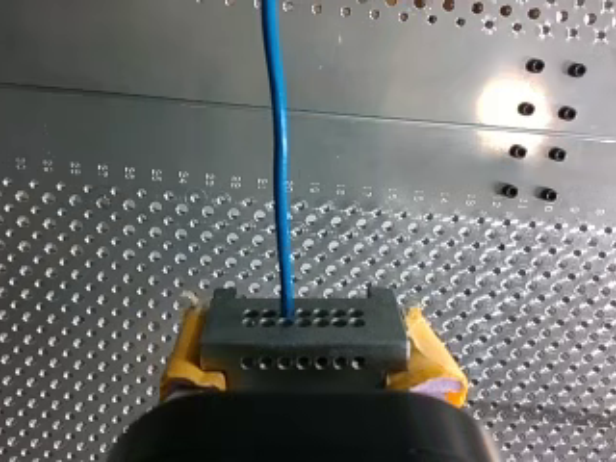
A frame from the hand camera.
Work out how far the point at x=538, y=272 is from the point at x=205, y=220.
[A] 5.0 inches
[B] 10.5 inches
B
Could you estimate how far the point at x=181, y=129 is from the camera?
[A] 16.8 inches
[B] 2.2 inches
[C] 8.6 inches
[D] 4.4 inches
A
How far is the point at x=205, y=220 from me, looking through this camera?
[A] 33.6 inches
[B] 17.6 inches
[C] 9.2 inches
B
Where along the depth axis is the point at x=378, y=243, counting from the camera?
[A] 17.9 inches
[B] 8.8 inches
A
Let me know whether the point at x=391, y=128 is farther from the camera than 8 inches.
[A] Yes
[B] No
A
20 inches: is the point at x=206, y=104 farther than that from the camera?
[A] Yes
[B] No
B
